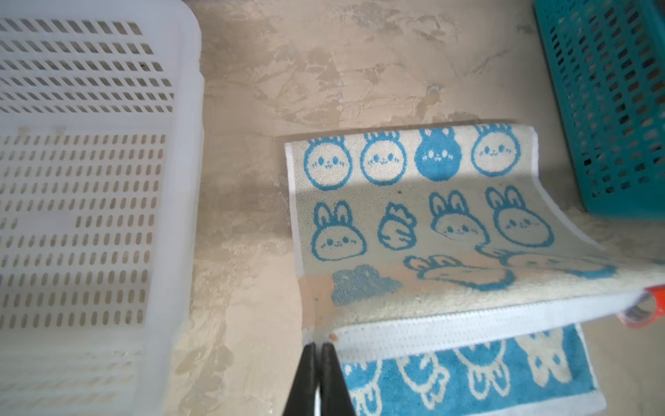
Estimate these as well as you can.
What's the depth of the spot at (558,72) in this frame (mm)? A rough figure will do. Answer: 273 millimeters.
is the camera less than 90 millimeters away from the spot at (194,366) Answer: Nope.
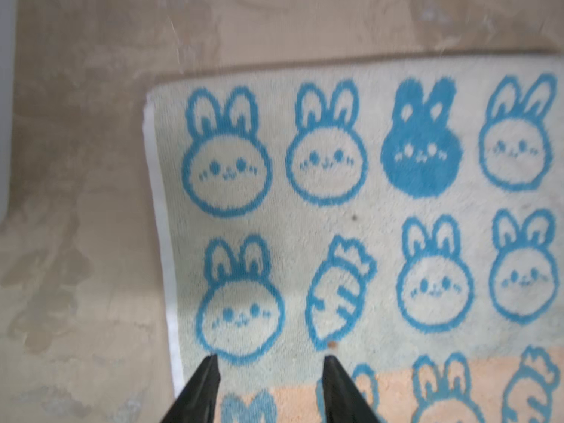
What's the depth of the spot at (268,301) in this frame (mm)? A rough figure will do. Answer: 154 millimeters.
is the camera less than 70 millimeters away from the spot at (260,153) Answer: Nope.
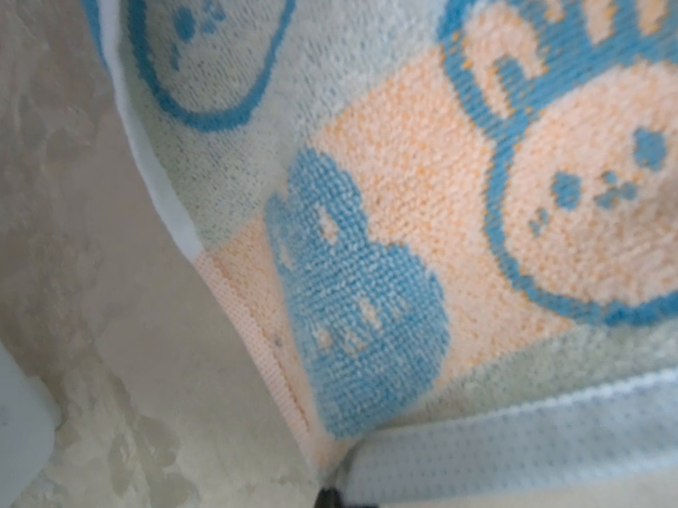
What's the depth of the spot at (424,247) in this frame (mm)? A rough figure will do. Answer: 79 millimeters.
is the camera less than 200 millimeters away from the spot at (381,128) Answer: Yep.
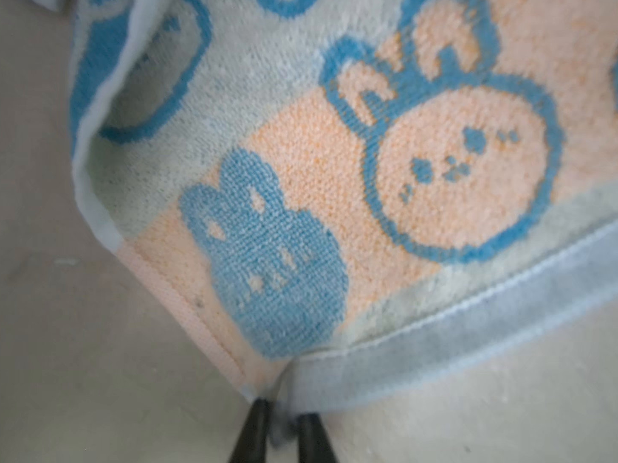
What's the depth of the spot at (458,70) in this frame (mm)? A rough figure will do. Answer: 71 millimeters.
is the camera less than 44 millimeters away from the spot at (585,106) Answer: Nope.
